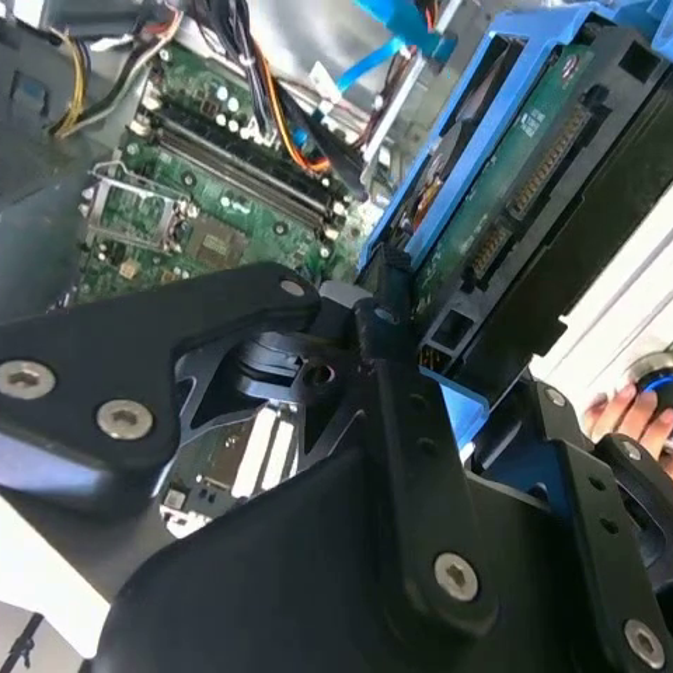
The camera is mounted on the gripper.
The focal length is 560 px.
Before I pick it up, is the square chip at pixel x=216, y=246 wider than 2 centimetres? -> yes
Where along the depth axis is the square chip at pixel x=216, y=246, counting from the camera? No need to be exact. Don't use digits. -> forty-four centimetres
